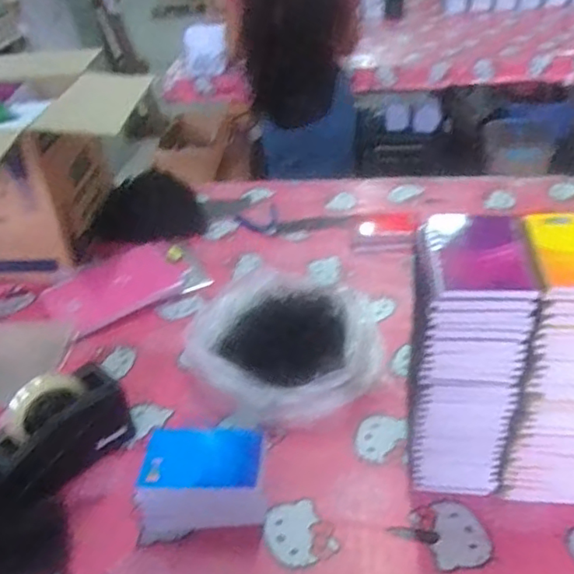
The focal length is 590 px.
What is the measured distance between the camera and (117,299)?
39.89 inches

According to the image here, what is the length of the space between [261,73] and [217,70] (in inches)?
12.76

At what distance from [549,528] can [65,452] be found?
0.554 m

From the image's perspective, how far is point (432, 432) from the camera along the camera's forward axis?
627 mm

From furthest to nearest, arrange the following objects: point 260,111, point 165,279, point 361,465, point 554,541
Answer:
point 260,111 → point 165,279 → point 361,465 → point 554,541

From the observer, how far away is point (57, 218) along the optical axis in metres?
1.067

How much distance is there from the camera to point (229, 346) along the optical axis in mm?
840

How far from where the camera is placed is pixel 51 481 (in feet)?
2.289

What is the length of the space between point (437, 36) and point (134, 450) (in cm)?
238.9

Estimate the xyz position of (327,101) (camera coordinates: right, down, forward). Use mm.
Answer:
(136, -635, 2053)

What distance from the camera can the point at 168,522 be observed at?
648 mm

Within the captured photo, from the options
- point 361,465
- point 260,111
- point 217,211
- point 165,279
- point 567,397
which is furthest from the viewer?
point 260,111

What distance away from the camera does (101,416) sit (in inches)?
28.82

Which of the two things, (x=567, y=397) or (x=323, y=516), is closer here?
(x=567, y=397)

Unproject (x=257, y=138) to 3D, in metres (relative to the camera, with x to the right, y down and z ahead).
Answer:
(-0.142, -0.697, 2.807)

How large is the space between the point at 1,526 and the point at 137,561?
0.542ft

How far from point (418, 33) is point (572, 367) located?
243.1 centimetres

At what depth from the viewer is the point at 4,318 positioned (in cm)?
99.5

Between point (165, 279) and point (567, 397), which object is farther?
point (165, 279)

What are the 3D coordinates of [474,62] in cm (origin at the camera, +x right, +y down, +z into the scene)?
(66.0, -78.9, 212.6)

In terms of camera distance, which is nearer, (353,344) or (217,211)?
(353,344)

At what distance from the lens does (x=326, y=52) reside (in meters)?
1.976

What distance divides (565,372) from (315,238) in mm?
690
